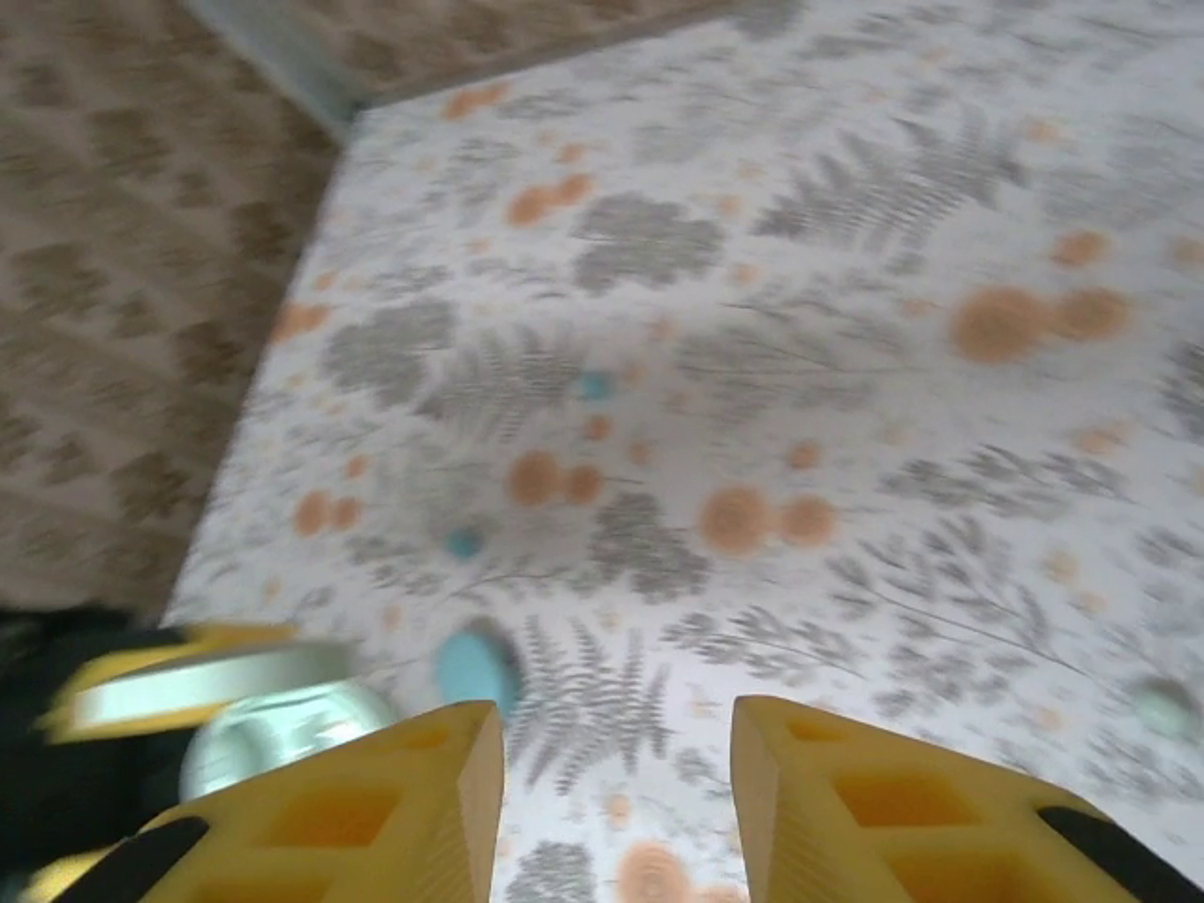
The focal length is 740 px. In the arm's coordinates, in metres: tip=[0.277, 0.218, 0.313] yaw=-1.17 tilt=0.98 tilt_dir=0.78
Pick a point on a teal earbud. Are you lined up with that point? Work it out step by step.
Teal earbud: at (476, 668)
Spot straight below the gripper: (935, 774)
Offset right in the image ≈ -0.240 m
Offset up in the image ≈ 0.066 m
Image right, in the arm's axes = (cos(yaw), sin(yaw)) = (cos(-1.17), sin(-1.17)) = (0.390, -0.921)
Image up, in the arm's axes = (-sin(yaw), cos(yaw)) = (0.921, 0.390)
Move = offset right × image right + offset up × image up = -0.240 × (0.390, -0.921) + 0.066 × (0.921, 0.390) = (-0.033, 0.247) m
Target = tip + move = (0.277, 0.218) + (-0.033, 0.247) = (0.244, 0.465) m
Length of the move = √((-0.033)² + 0.247²) = 0.249 m
Lined up (within 0.02 m)? 0.249 ≥ 0.02, so no
